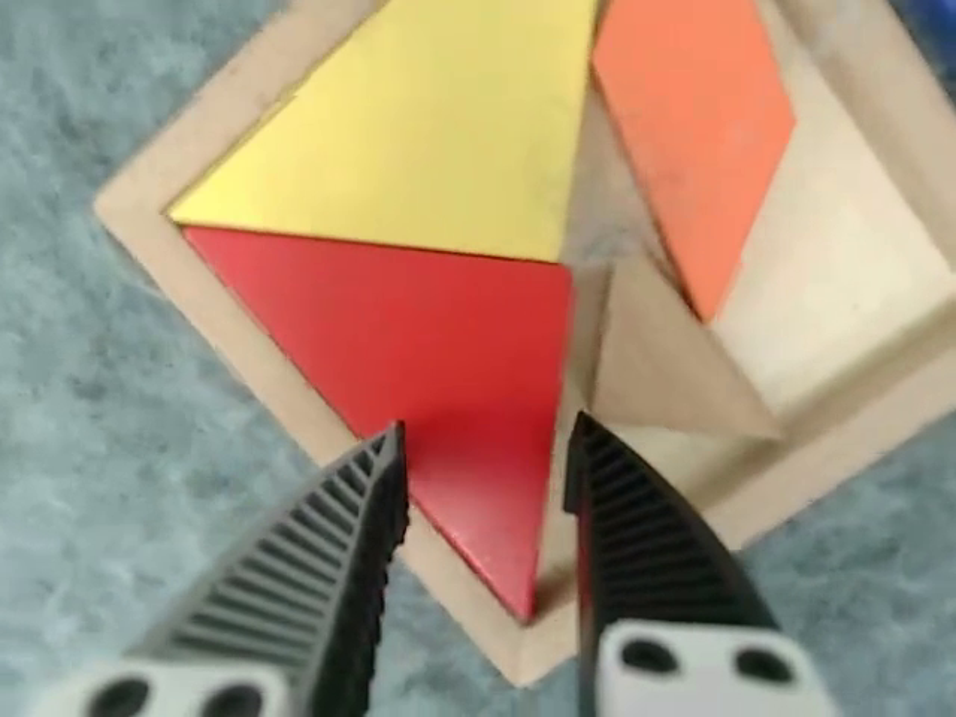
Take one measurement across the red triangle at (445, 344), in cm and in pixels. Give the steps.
Real size ≈ 4.4 cm
Edges: (351, 427), (539, 263)
Apparent size = √((539 - 351)² + (427 - 263)²) = 249 px
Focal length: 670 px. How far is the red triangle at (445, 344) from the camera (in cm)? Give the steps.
Distance from the camera = focal length · real size / apparent size = 670 · 4.4 / 249 = 11.8 cm
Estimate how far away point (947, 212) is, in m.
0.107
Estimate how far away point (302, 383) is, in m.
0.120
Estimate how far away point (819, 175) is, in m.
0.108
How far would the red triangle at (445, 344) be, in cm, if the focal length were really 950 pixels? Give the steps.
Distance from the camera = focal length · real size / apparent size = 950 · 4.4 / 249 = 16.8 cm
